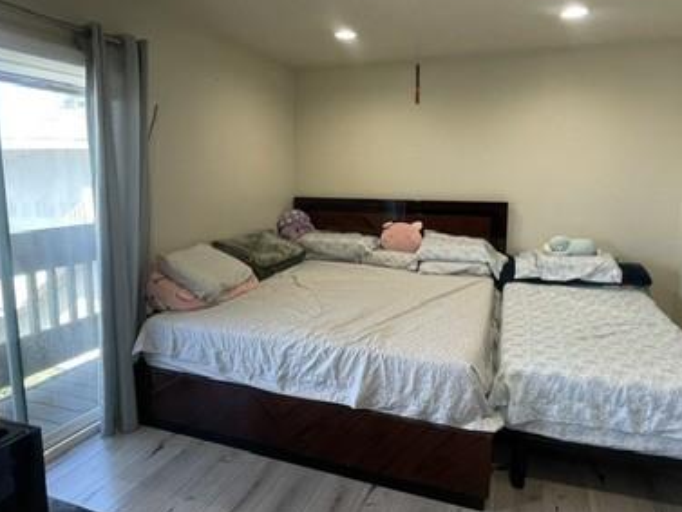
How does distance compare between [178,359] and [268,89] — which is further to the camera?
[268,89]

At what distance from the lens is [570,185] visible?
144 inches

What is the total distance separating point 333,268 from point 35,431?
9.67ft

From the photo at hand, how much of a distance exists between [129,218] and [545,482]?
2.45 m

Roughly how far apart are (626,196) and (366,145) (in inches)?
83.5

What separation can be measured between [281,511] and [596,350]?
1587mm

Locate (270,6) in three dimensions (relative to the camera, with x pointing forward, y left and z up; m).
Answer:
(2.72, 0.40, 1.44)

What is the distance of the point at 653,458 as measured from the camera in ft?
6.45

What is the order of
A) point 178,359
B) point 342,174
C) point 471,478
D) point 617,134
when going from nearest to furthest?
1. point 471,478
2. point 178,359
3. point 617,134
4. point 342,174

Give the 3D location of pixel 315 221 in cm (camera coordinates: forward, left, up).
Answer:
(444, 22, 33)

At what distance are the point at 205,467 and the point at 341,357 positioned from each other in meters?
0.88

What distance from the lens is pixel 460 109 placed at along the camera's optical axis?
3.87 metres

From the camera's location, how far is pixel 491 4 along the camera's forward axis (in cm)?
262

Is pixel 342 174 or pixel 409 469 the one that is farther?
pixel 342 174

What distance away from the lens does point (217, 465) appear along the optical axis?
2445 millimetres

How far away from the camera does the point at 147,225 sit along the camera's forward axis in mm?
2728

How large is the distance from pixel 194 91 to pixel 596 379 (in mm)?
2807

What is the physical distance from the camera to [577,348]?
2266 mm

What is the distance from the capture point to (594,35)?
124 inches

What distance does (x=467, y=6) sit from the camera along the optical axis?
2.66m

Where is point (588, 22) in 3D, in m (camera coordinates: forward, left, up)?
(2.89, -1.56, 1.47)

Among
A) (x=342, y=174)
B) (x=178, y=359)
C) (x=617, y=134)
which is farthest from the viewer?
(x=342, y=174)

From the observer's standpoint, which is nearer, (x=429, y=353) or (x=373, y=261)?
(x=429, y=353)
